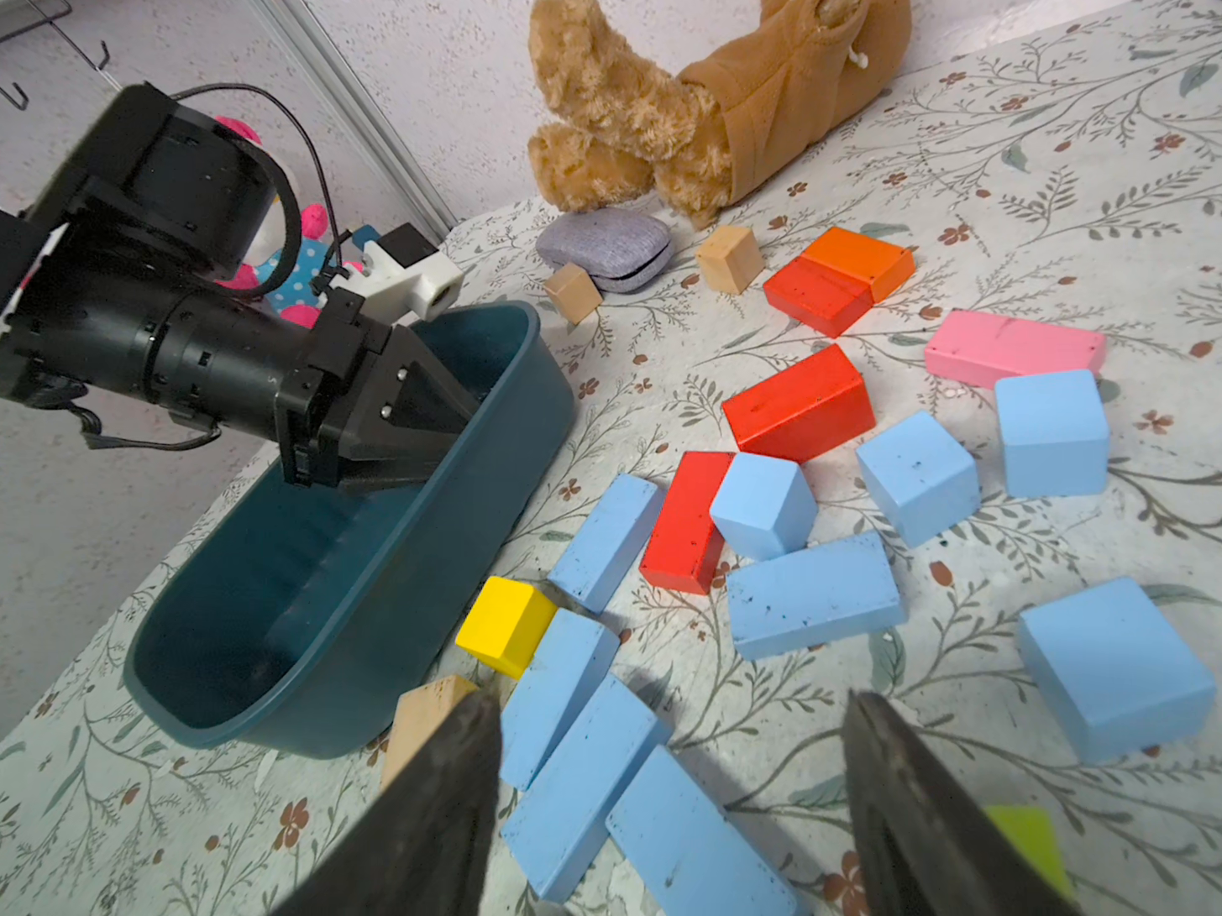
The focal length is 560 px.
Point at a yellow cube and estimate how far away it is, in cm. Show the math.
Location: (508, 617)
Opposite edges: (474, 606), (539, 642)
Size in the image = √((539 − 474)² + (642 − 606)²) = 74 px
True size ≈ 3.3 cm
Depth = focal length × true size / size in the image = 560 × 3.3 / 74 = 25.0 cm
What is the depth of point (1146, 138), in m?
0.299
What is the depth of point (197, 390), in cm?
25.1
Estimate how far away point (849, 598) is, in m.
0.197
